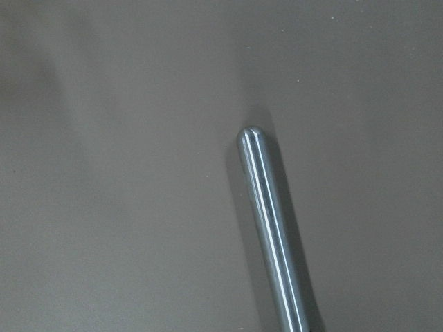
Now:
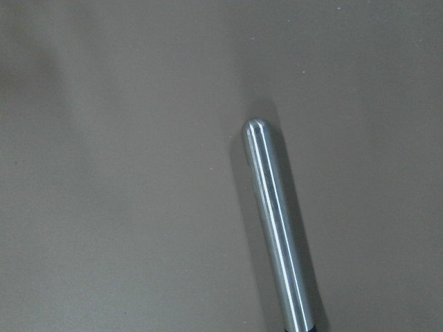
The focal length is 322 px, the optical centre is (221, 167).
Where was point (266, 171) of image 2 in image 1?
[261, 179]
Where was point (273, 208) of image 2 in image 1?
[269, 215]
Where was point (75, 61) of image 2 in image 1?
[73, 71]
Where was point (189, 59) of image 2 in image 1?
[185, 69]
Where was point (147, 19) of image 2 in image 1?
[143, 29]
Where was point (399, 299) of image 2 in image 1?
[394, 304]
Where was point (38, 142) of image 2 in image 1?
[36, 151]
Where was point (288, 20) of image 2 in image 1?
[282, 29]
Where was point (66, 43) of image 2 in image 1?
[64, 53]
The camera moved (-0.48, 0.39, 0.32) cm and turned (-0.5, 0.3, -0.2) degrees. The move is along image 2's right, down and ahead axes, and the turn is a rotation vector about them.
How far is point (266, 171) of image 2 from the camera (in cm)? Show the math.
In image 1: (261, 179)
Lens distortion: small
Without the rotation = (261, 179) rotated by (0.5, -0.3, 0.2) degrees = (259, 176)
Parallax in x = 259 - 266 = -7 px, too small to triangulate
Depth by eye ≈ 25.1 cm
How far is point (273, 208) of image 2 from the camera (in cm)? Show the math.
In image 1: (269, 215)
Lens distortion: small
Without the rotation = (269, 215) rotated by (0.5, -0.3, 0.2) degrees = (267, 212)
Parallax in x = 267 - 273 = -6 px, too small to triangulate
Depth by eye ≈ 25.3 cm
